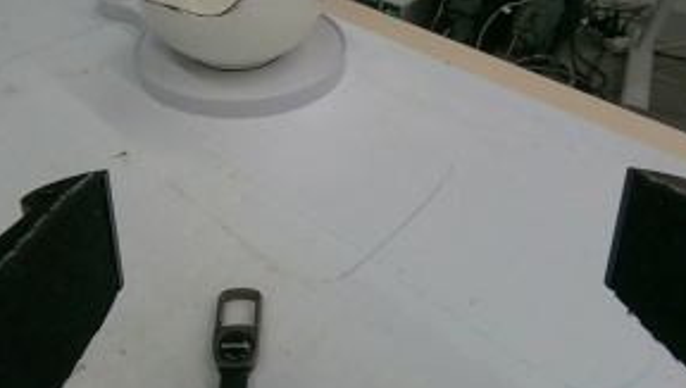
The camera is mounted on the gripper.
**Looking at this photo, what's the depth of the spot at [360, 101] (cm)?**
38 cm from the camera.

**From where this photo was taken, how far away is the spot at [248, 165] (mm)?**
Estimated at 321 mm.

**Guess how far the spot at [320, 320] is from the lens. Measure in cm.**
I'd say 25 cm.

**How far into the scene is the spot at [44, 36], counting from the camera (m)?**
It's roughly 0.42 m from the lens.

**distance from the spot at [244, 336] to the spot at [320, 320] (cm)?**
~4 cm

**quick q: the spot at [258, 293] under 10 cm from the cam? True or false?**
false

